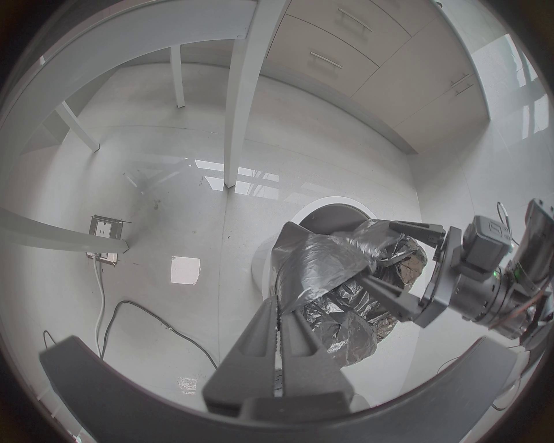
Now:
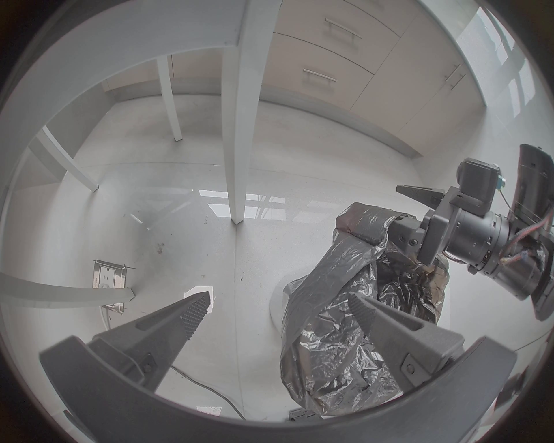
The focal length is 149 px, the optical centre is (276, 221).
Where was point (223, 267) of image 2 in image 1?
[213, 225]
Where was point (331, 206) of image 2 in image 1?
[318, 183]
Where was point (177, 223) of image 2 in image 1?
[174, 182]
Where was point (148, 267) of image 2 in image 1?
[143, 222]
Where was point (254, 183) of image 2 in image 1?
[249, 153]
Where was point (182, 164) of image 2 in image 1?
[182, 130]
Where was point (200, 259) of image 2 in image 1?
[193, 216]
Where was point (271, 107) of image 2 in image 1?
[274, 84]
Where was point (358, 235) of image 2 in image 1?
moved
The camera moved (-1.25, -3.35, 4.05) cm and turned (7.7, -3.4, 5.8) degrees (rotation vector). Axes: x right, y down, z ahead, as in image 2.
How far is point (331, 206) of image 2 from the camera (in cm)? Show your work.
Match in image 1: (318, 183)
Lens distortion: small
Without the rotation = (318, 183) rotated by (-7.7, 3.4, -5.8) degrees = (323, 199)
Shift in x = 323 - 331 = -8 px, too small to triangulate
Depth ≈ 48.0 cm
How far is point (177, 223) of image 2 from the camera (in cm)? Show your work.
Match in image 1: (174, 182)
Lens distortion: too large to triangulate
Depth ≈ 33.7 cm
